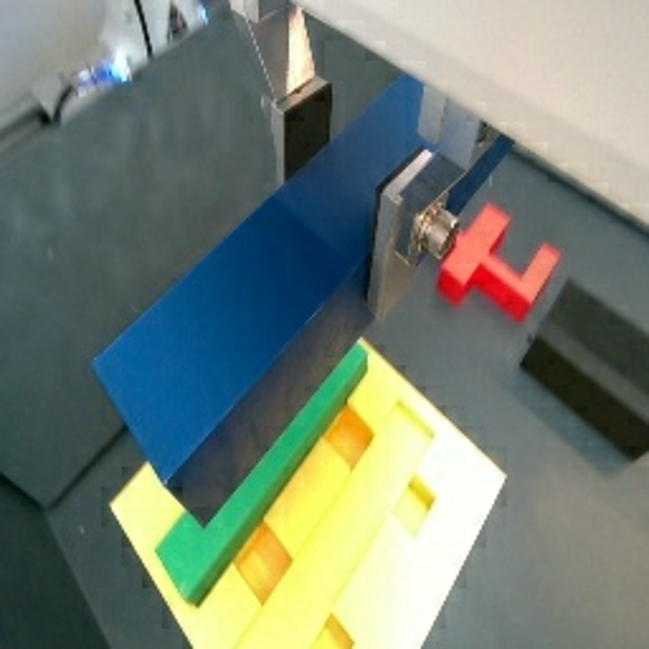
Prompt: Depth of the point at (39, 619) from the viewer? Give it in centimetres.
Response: 29.0 cm

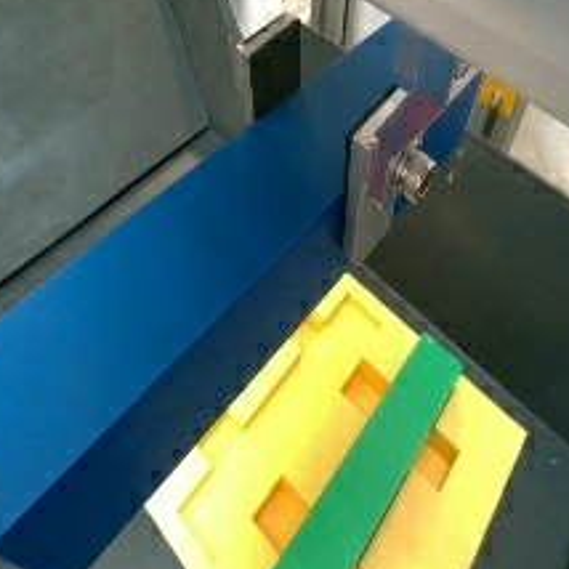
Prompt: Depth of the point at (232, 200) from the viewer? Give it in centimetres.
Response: 13.0 cm

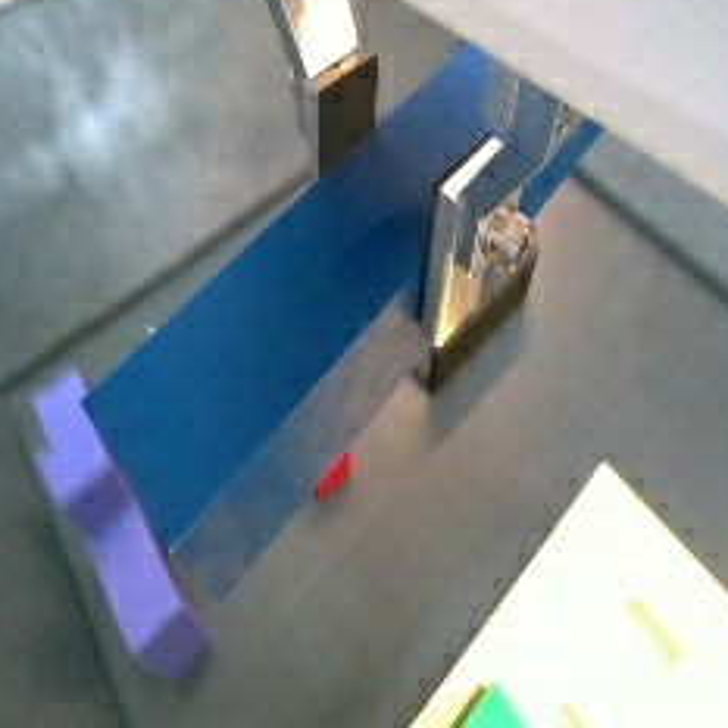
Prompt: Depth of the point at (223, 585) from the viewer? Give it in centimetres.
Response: 13.7 cm

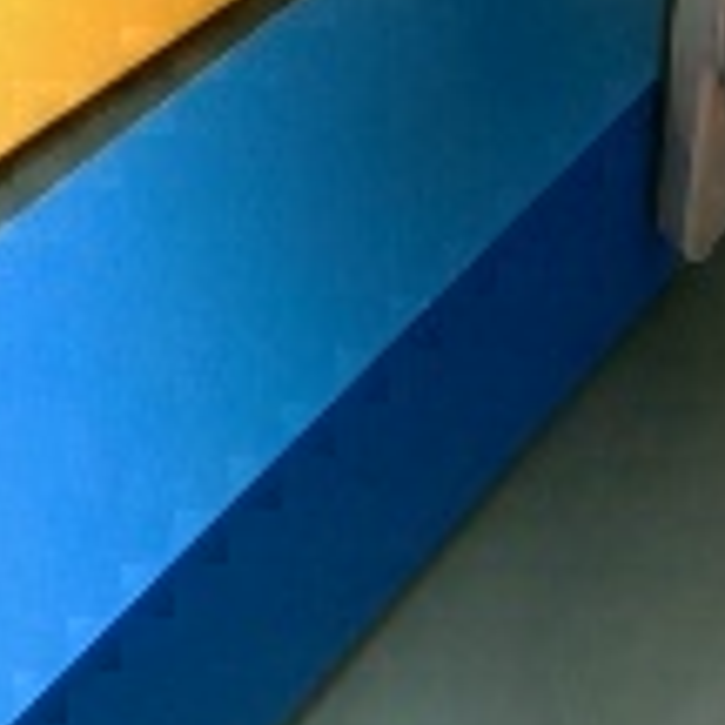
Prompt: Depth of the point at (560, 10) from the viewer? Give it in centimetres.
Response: 13.8 cm

